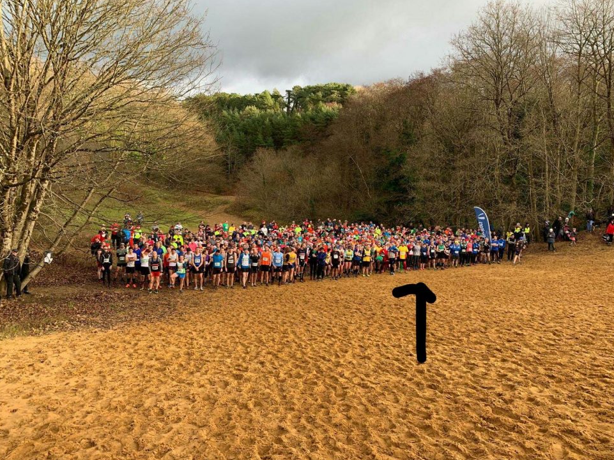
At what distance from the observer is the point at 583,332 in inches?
395

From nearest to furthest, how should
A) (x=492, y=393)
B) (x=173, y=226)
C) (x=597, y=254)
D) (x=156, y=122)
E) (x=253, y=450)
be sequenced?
(x=253, y=450) → (x=492, y=393) → (x=156, y=122) → (x=173, y=226) → (x=597, y=254)

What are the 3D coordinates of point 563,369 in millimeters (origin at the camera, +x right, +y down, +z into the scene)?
(4999, 2712, 7783)

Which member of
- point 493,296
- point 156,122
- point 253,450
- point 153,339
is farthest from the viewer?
point 493,296

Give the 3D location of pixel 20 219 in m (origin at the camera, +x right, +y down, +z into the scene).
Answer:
(-8.82, -0.33, 12.06)

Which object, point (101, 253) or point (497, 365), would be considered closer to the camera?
point (497, 365)

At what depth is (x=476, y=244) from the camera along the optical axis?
2443cm

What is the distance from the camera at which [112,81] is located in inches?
453

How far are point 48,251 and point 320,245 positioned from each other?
37.4 feet

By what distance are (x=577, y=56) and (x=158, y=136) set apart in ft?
103

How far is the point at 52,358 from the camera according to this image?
28.5 ft

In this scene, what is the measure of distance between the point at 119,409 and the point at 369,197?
36151 mm

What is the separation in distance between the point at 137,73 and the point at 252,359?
30.1 feet

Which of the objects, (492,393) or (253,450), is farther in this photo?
(492,393)

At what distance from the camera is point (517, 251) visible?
78.5ft

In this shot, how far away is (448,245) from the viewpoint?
23.8m

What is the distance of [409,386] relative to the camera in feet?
24.1

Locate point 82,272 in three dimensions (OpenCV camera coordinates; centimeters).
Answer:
(-1062, 203, 1858)

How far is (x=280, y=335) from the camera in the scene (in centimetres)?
1041

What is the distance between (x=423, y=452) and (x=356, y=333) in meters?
5.06

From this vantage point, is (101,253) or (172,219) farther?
(101,253)

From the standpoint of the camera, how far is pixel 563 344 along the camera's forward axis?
9164 mm

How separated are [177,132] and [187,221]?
2.92 meters
